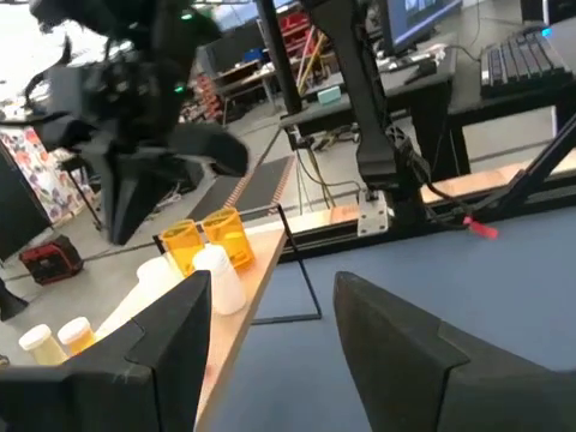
Euclidean distance to the white cap at (34, 337) from fingertips: 12.6 inches
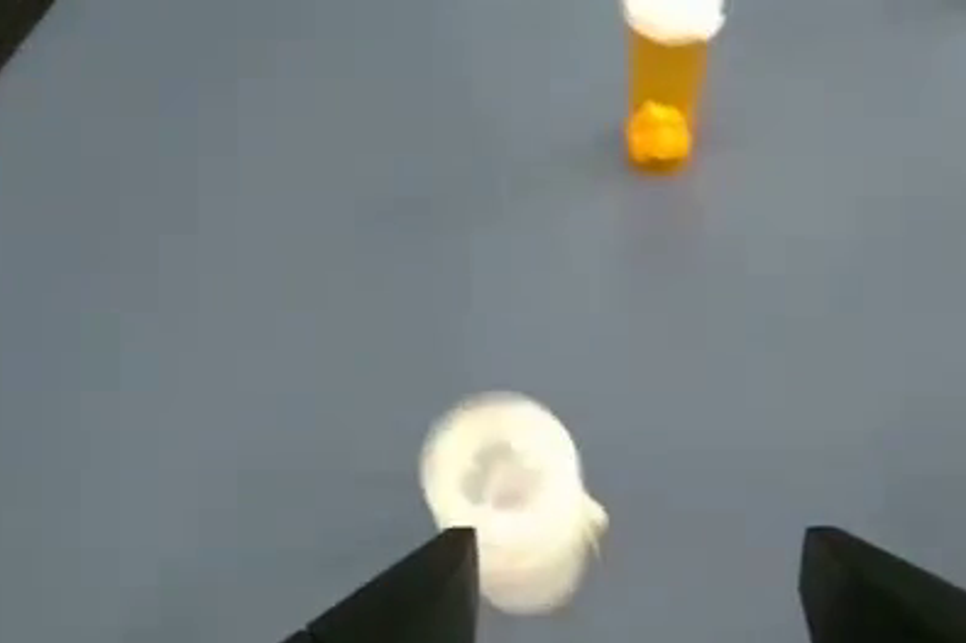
Euclidean distance to the white cap at (500, 455) from fingertips: 2.3 inches
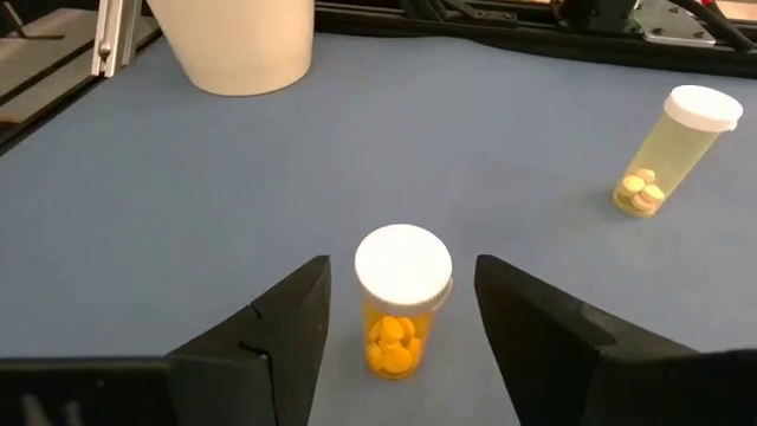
Euclidean distance to the white pot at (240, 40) from fingertips: 8.3 inches
